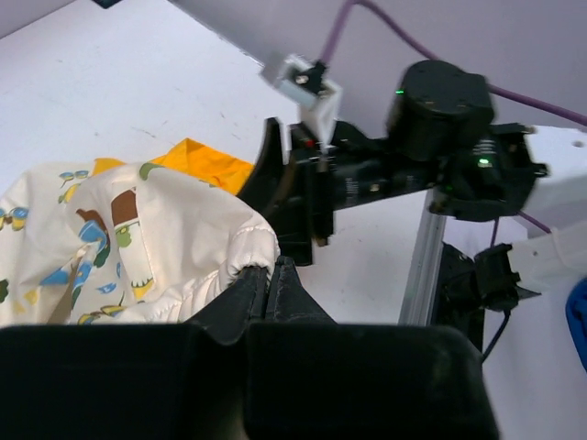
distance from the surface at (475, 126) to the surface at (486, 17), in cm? I'd say 41.3 cm.
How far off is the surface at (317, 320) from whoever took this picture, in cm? Approximately 8.1 cm.
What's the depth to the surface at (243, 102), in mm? About 625 mm.
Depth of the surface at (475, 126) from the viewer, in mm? The depth is 267 mm.
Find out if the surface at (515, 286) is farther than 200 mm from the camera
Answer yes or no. yes
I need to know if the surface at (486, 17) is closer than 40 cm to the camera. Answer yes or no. no
